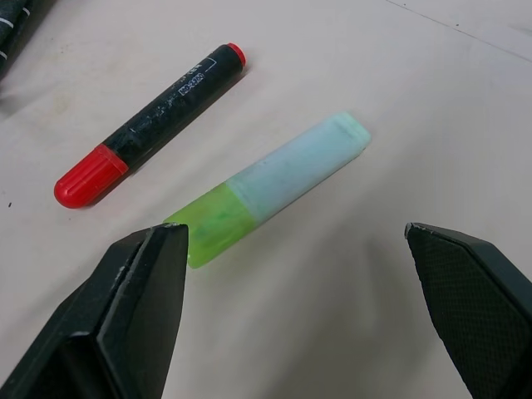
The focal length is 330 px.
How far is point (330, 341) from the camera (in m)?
0.119
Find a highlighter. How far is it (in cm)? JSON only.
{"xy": [226, 214], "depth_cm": 13.0}
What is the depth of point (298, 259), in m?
0.137
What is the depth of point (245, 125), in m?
0.167
